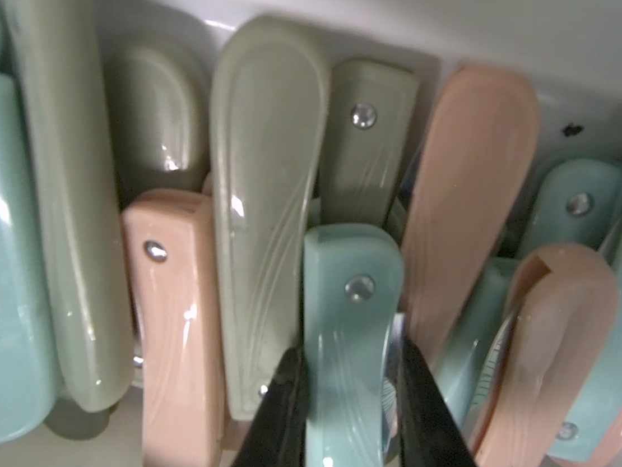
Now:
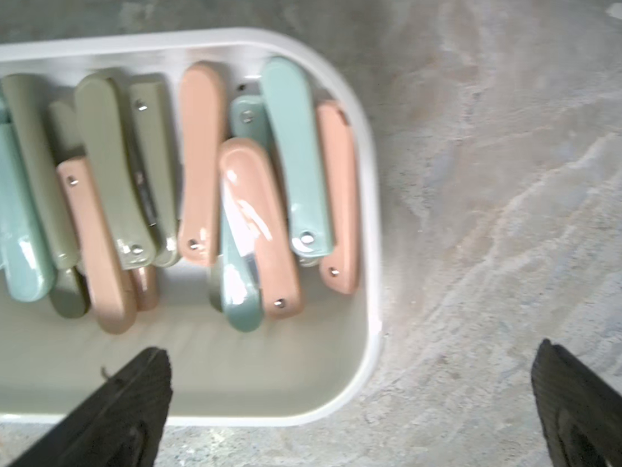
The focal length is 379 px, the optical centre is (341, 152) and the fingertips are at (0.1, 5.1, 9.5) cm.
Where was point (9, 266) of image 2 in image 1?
out of view
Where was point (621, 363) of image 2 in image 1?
out of view
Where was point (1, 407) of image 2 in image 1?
out of view
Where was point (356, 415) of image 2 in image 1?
out of view
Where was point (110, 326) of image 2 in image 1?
out of view
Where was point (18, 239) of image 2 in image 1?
out of view
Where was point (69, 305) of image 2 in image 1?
[82, 424]
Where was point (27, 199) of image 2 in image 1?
[33, 266]
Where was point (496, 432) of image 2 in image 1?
out of view
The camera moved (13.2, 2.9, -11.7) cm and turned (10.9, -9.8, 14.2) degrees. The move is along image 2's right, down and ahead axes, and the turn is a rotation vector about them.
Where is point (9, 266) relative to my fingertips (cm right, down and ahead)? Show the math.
In image 1: out of view, so can't triangulate
Estimated depth: about 21.0 cm
Right of the camera: about -18.6 cm
Down from the camera: about 5.9 cm
Offset = (right, down, depth) - fingertips = (-18.6, 5.9, 21.0) - (0.1, 5.1, 9.5) = (-18.7, 0.8, 11.5) cm
Between the fingers? no
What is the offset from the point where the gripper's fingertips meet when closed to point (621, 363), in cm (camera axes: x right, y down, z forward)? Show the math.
In image 1: out of view, so can't triangulate
Estimated depth: about 23.6 cm
Right of the camera: about 17.4 cm
Down from the camera: about 12.3 cm
Offset = (right, down, depth) - fingertips = (17.4, 12.3, 23.6) - (0.1, 5.1, 9.5) = (17.3, 7.2, 14.1) cm
Between the fingers? no
